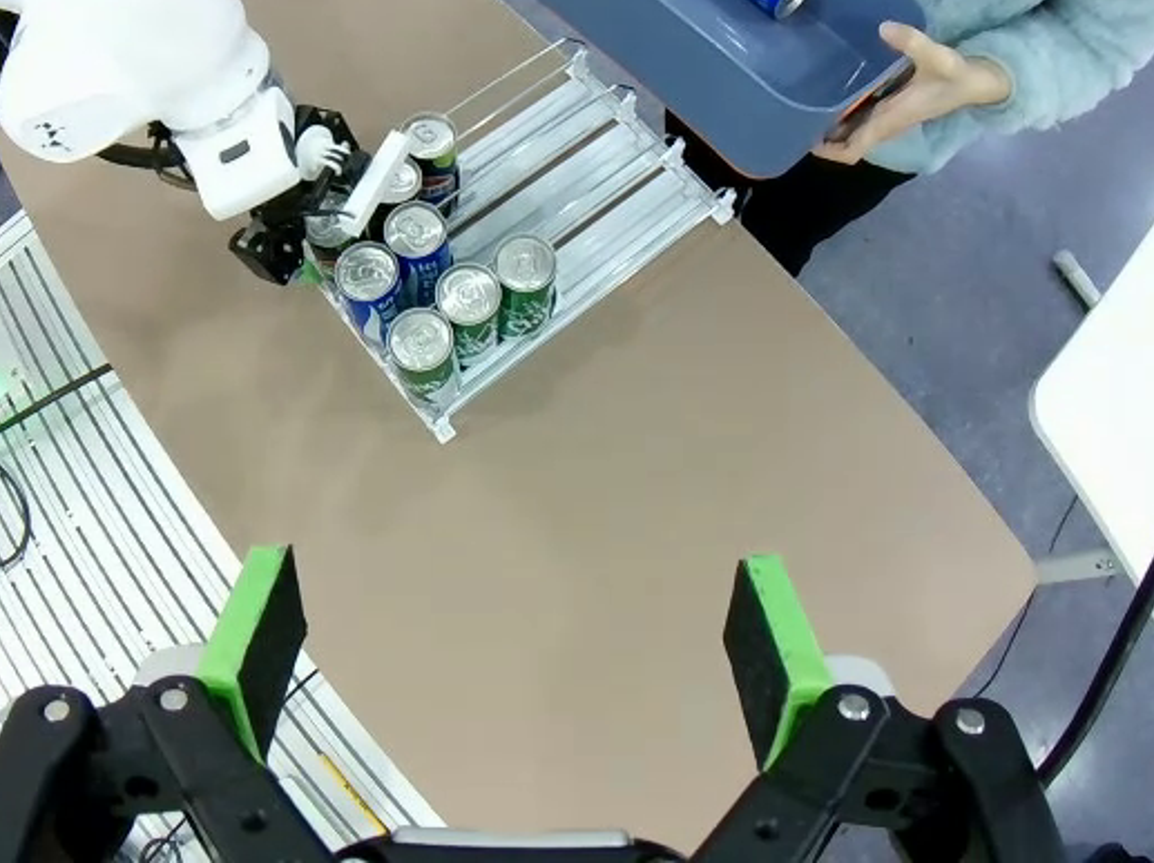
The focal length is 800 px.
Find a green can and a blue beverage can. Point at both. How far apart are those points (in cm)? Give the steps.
Green can: pixel (420, 337), depth ≈ 61.8 cm
Blue beverage can: pixel (364, 270), depth ≈ 63.4 cm
Difference in the image plane ≈ 7.1 cm
Depth difference = 63.4 − 61.8 = 1.6 cm
Total distance = √(difference in the image plane² + depth difference²) = √(7.1² + 1.6²) = 7.3 cm
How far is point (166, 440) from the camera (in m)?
0.735
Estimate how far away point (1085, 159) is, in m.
1.878
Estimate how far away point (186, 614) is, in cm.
81.2
